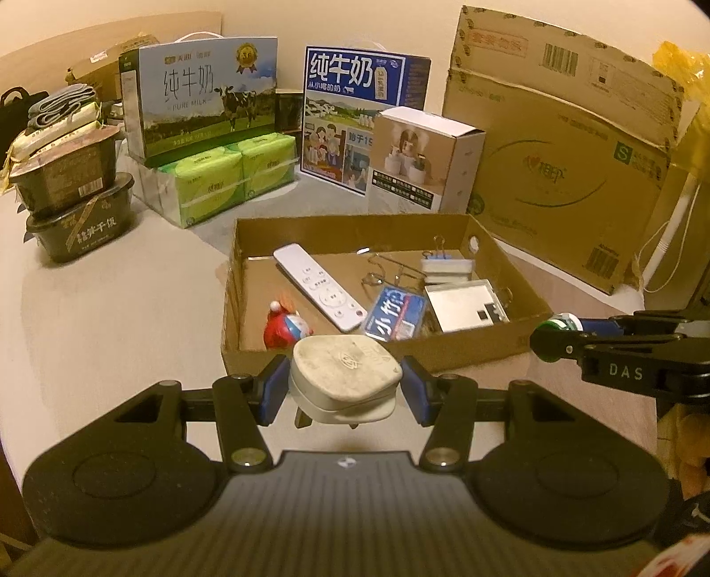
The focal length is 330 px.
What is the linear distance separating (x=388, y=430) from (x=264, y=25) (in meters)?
1.717

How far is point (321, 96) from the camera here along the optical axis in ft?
1.831

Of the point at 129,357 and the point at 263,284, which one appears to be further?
the point at 263,284

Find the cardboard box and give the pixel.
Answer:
(466, 351)

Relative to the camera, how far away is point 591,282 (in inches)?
18.15

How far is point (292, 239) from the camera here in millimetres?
427

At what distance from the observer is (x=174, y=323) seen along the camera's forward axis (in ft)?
1.088

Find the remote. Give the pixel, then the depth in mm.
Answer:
(320,287), 378 mm

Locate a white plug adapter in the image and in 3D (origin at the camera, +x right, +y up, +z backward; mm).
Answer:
(344, 377), at (-1, -39, -131)

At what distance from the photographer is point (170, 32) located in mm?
1105

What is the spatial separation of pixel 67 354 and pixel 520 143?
26.92 inches

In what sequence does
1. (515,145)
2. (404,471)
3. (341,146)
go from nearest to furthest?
(404,471) → (515,145) → (341,146)

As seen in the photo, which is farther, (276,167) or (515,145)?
(276,167)

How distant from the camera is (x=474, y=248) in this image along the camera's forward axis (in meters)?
0.459

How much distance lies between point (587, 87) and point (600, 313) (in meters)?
0.351

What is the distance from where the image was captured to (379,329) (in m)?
0.313

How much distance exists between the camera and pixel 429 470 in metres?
0.058

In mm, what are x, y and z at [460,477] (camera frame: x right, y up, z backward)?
(23, -39, -55)

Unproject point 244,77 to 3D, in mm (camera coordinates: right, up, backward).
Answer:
(-178, 356, -479)

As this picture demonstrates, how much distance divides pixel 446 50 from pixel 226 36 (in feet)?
4.067
